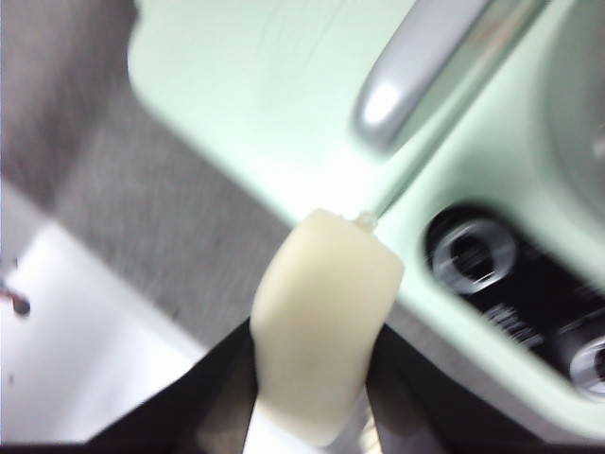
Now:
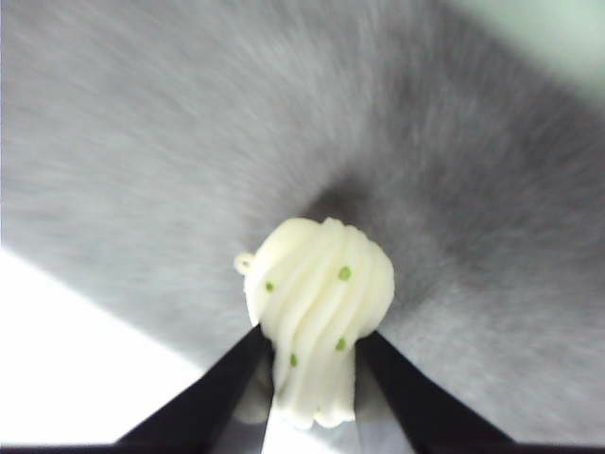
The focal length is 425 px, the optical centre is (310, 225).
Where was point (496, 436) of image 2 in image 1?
on the gripper
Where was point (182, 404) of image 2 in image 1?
on the gripper
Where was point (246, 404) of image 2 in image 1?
on the gripper
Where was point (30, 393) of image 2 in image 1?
out of view
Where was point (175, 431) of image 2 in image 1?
on the gripper
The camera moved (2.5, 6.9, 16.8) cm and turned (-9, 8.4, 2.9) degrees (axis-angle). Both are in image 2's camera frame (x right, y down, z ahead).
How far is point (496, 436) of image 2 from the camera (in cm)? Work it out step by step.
Match in image 1: it moves with the camera, so can't triangulate
Depth ≈ 6.8 cm
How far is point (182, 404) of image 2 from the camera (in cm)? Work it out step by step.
Match in image 1: it moves with the camera, so can't triangulate
Depth ≈ 7.7 cm
